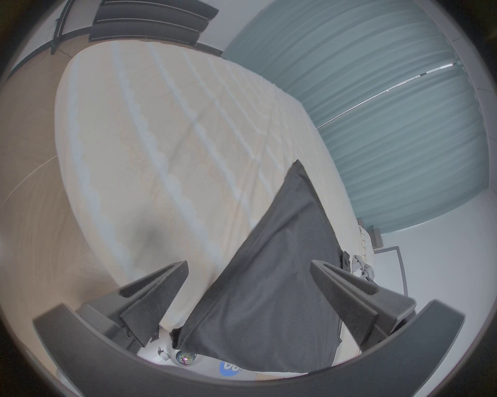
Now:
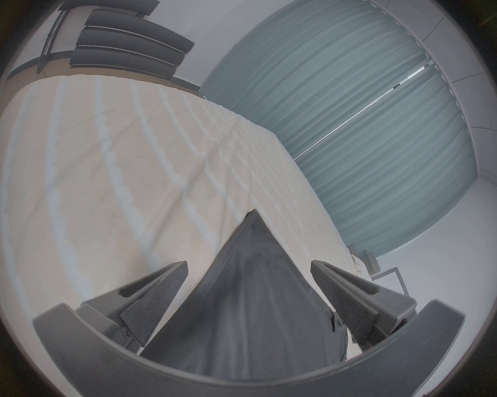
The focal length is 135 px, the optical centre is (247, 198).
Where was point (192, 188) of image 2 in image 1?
[267, 138]
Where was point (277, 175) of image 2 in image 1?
[306, 140]
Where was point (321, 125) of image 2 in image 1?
[346, 99]
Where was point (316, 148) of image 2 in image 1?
[339, 120]
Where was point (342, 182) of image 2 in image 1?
[359, 156]
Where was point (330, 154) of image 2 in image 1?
[351, 128]
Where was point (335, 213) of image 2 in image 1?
[350, 185]
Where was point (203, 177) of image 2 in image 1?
[270, 132]
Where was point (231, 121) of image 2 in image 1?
[271, 91]
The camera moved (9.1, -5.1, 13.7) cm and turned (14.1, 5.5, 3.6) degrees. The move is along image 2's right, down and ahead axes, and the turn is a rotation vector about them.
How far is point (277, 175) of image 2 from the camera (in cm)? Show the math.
Same point in image 1: (306, 140)
Lens distortion: too large to triangulate
Depth by eye ≈ 51.8 cm
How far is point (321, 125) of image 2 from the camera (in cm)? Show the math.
Same point in image 1: (346, 99)
Lens distortion: too large to triangulate
Depth by eye ≈ 114.4 cm
